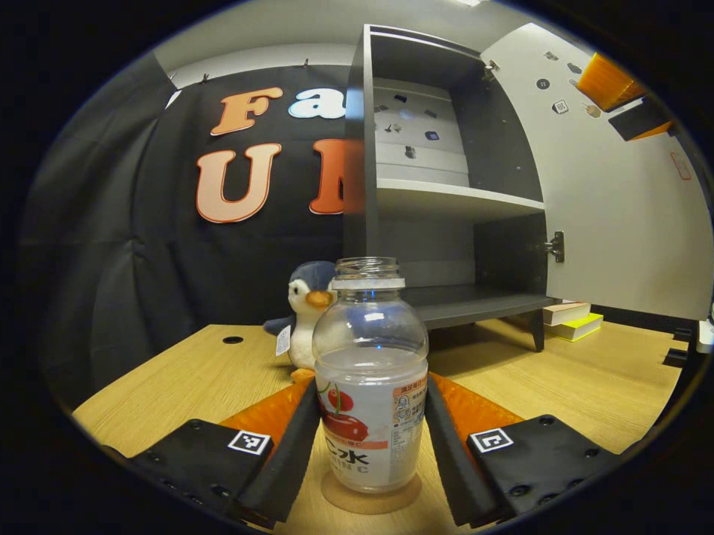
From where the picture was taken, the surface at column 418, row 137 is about 56.0 centimeters away.
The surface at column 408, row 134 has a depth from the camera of 55.7 centimeters.
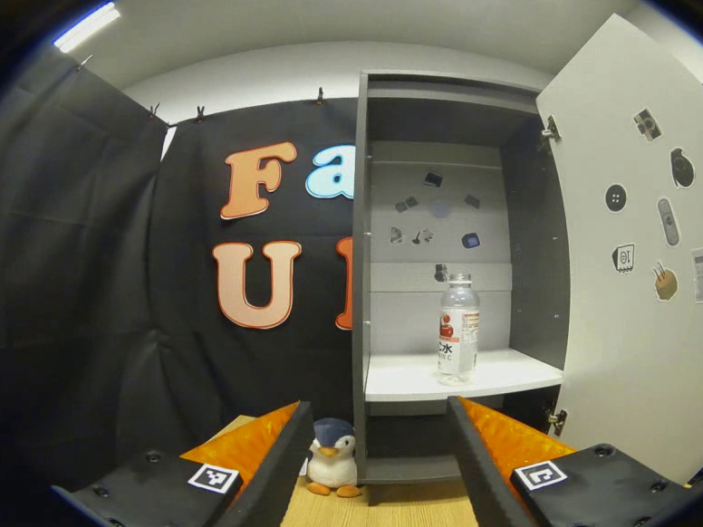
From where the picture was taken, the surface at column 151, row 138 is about 88.5 centimeters away.
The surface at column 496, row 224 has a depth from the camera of 63.7 centimeters.
